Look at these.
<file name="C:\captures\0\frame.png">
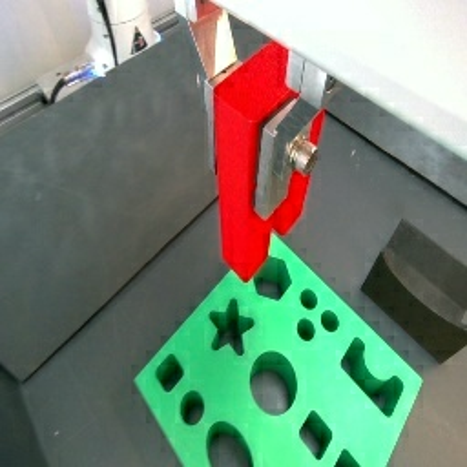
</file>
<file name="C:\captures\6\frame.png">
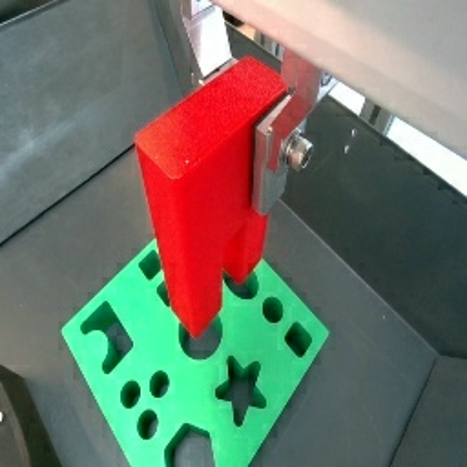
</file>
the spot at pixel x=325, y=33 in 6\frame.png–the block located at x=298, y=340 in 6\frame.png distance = 334 mm
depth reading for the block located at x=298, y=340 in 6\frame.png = 367 mm
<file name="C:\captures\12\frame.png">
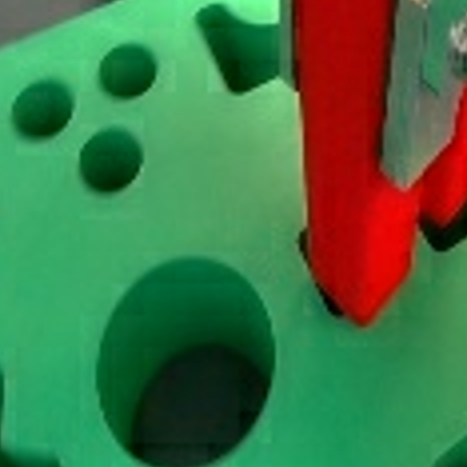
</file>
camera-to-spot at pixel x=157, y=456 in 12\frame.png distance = 229 mm
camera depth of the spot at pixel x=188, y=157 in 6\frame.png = 104 mm
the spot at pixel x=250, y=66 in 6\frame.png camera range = 127 mm
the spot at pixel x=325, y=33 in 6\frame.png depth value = 72 mm
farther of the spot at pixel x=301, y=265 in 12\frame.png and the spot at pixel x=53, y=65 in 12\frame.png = the spot at pixel x=53, y=65 in 12\frame.png
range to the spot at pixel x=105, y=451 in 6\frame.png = 330 mm
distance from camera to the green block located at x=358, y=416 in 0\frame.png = 300 mm
